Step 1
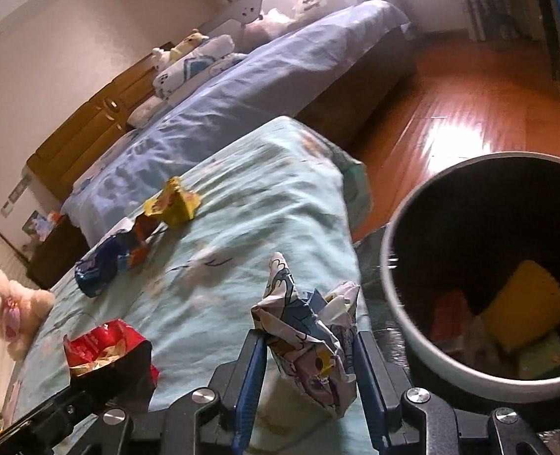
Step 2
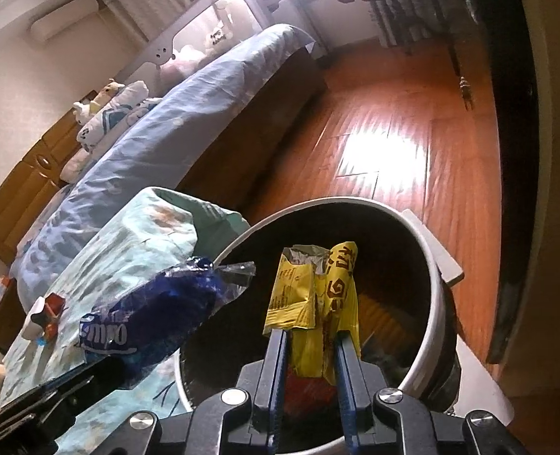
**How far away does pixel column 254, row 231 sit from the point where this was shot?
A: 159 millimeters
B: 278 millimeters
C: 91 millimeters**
B: 278 millimeters

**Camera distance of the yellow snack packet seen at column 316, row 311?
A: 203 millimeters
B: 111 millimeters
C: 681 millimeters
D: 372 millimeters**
B: 111 millimeters

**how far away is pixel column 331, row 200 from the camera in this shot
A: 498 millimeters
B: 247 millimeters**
B: 247 millimeters

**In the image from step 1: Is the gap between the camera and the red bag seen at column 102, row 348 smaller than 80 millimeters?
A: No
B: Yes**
A: No

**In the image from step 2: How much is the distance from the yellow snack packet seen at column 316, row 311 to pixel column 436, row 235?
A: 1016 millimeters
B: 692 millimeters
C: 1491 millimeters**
B: 692 millimeters

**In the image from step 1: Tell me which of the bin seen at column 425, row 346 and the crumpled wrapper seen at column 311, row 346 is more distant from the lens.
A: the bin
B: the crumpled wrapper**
A: the bin

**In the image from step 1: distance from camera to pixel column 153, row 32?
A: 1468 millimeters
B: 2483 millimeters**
B: 2483 millimeters

